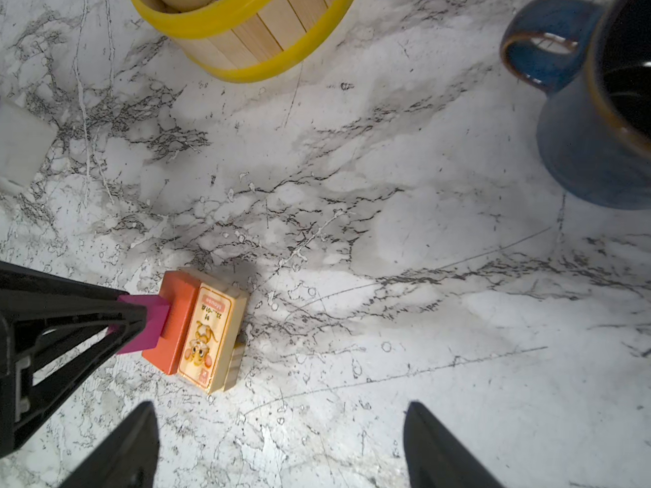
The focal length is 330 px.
- Is the round yellow steamer basket near x=264, y=26 still farther away than 0.2 m along the line the tool tip is pointing? (Y/N)
= N.
- Find the gripper displacement, left-right and up-down in the camera view, that aligns it with the round yellow steamer basket near x=264, y=26. Answer in meters. Leave out the unit. Use signs: + is right and up.
= -0.008, 0.102
- Looking at the image, how far left or right of the fingertips is the pink block near x=146, y=340 (meters)? Leave out the unit. Count right as positive.
= -0.086
- Along the approach axis only, how far from the fingertips to the pink block near x=146, y=340 (meters)? Leave out the unit.
= 0.102
